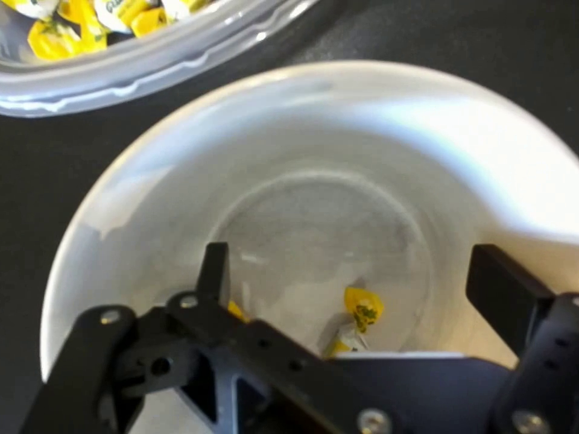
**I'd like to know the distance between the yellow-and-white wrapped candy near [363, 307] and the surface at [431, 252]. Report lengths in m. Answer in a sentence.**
From the yellow-and-white wrapped candy near [363, 307] to the surface at [431, 252] it is 0.037 m.

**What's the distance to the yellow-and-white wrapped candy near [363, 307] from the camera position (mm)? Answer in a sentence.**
The z-distance from the camera to the yellow-and-white wrapped candy near [363, 307] is 187 mm.

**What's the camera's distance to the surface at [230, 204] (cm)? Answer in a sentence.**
The camera sees the surface at [230, 204] at a depth of 18.2 cm.

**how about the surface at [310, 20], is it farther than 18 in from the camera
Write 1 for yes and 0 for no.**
0

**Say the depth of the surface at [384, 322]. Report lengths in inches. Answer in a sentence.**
In this image, the depth of the surface at [384, 322] is roughly 7.6 in.

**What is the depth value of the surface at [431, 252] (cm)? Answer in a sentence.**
The surface at [431, 252] appears at a camera distance of 18.8 cm.

